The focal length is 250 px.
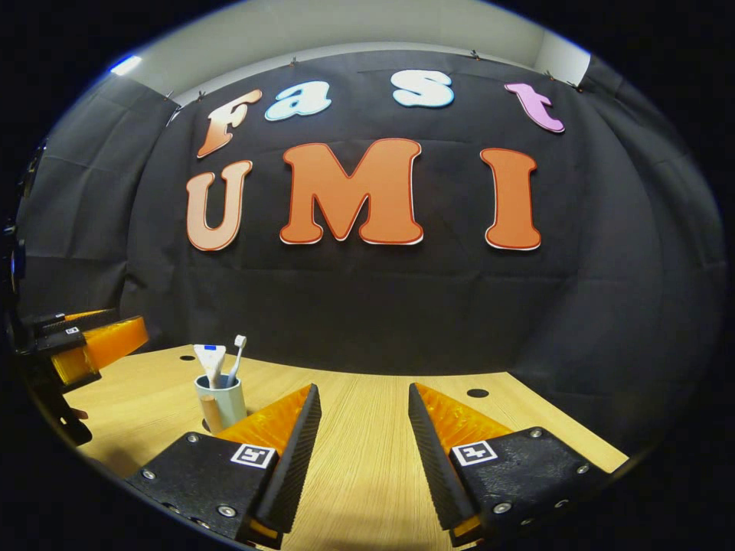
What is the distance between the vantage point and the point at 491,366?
22.41 inches

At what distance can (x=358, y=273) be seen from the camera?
0.603 meters

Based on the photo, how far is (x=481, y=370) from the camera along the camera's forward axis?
574 millimetres

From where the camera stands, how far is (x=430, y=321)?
0.584 m

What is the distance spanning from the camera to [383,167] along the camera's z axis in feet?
1.898

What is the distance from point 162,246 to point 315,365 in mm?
696

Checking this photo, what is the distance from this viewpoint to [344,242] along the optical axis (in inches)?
23.76

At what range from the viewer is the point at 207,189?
67.2 cm

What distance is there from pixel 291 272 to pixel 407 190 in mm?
369

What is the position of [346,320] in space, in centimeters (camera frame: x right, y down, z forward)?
(-5.1, 12.4, 61.3)

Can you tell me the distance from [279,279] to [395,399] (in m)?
0.439

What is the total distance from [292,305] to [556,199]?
79.3 centimetres

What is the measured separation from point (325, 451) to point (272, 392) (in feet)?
0.770

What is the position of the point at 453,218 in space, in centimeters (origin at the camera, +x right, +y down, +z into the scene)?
(20.4, -15.7, 56.3)

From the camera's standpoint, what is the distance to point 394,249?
0.587 metres

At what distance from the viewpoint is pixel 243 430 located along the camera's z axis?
7.8 centimetres

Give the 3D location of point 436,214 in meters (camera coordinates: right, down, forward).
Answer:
(0.162, -0.166, 0.569)

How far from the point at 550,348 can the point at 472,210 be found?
1.547ft
